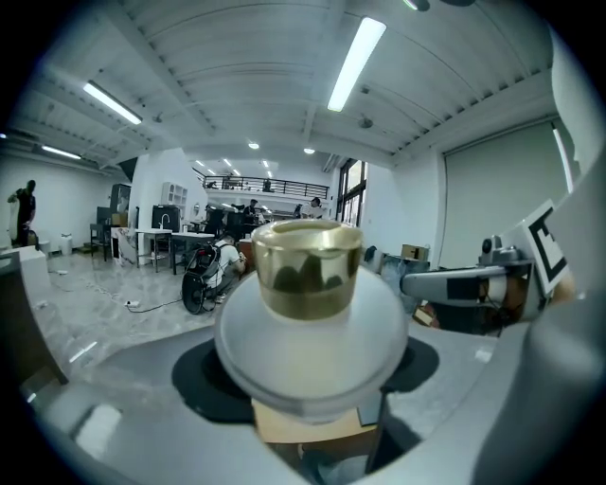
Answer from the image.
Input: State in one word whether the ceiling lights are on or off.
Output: On
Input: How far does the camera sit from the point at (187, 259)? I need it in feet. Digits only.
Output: 7.3
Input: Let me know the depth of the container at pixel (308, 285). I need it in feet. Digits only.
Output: 0.2
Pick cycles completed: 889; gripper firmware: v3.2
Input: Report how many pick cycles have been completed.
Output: 889 pick cycles have been completed.
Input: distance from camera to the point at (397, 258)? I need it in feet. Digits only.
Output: 5.6
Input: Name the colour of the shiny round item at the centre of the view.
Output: The shiny round item is gold.
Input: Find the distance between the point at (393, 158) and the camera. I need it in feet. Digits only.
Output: 7.8
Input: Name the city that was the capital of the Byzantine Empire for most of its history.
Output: Constantinople was the capital of the Byzantine Empire for most of its history.
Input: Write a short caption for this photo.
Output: A shiny gold, round object sits on a pale disc in front of the camera in a large, bright workspace.
